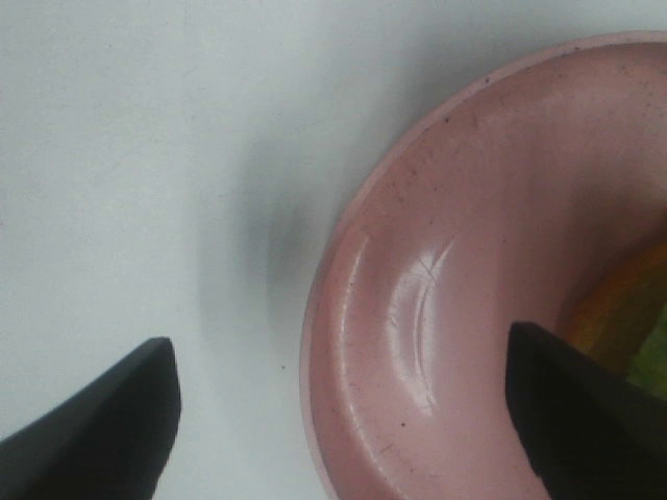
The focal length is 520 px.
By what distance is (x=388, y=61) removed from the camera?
17.3 cm

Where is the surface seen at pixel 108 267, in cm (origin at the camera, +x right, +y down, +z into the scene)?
(-7.6, 1.2, 17.7)

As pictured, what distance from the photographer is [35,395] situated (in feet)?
0.604

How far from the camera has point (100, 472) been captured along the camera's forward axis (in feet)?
0.270

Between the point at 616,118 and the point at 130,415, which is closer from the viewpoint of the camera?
the point at 130,415

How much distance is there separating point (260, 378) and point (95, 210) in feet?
0.269

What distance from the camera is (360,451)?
188 mm

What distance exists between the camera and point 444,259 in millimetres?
179

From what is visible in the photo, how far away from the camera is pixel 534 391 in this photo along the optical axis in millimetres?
107

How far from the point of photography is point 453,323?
0.603 feet

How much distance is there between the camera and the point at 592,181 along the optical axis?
0.177 meters

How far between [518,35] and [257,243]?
113 mm

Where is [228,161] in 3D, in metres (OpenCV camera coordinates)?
(-0.035, -0.023, 0.174)

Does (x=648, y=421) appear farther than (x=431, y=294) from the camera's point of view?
No

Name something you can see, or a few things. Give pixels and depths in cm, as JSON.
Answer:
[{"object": "burger", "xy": [624, 311], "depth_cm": 17.5}]

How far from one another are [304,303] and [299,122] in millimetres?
64

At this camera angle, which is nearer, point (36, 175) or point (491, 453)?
point (36, 175)

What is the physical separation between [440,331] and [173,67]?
0.125 meters
